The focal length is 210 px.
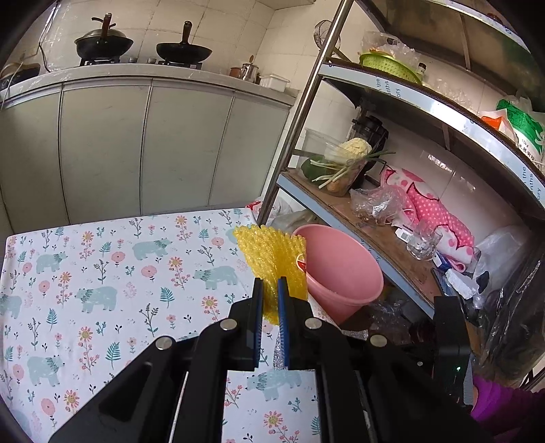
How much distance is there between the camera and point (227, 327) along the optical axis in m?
0.08

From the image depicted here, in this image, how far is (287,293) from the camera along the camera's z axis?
0.10 m

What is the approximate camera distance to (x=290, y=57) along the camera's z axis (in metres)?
0.97

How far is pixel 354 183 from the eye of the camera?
68.6cm

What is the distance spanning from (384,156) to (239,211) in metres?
0.68

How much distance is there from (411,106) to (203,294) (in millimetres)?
570

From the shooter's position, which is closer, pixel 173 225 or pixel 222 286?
pixel 222 286

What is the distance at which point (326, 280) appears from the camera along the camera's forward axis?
1.822ft

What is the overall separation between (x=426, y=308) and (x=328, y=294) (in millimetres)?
294

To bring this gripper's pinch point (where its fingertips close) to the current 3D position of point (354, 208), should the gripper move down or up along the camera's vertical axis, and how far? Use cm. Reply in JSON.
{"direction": "up", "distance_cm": 9.9}

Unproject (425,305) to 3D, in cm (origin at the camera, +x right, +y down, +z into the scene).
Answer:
(36.6, 17.3, 37.8)

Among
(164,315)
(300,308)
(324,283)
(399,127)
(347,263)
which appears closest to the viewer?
(300,308)

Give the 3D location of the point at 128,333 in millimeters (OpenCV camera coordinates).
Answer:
(-161, 115, 177)

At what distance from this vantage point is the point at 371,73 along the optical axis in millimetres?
373

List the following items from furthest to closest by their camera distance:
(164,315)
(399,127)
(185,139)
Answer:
(185,139) > (399,127) > (164,315)

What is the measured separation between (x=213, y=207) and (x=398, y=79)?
1114mm

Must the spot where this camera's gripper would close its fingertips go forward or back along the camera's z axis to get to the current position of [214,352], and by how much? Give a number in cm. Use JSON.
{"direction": "back", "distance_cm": 6.9}

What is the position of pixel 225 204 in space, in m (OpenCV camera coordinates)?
(-0.278, -0.169, 1.254)

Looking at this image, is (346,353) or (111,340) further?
(111,340)

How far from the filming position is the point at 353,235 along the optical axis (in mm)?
509

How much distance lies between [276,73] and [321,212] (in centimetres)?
109.8

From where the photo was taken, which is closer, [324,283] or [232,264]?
[232,264]

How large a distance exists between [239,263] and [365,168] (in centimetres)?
57.2

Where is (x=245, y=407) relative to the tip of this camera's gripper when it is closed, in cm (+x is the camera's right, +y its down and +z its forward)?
(-2.6, 14.5, 2.9)

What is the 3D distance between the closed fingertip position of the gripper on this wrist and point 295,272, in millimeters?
24

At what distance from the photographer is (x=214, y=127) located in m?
0.88

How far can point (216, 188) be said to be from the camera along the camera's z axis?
1133 millimetres
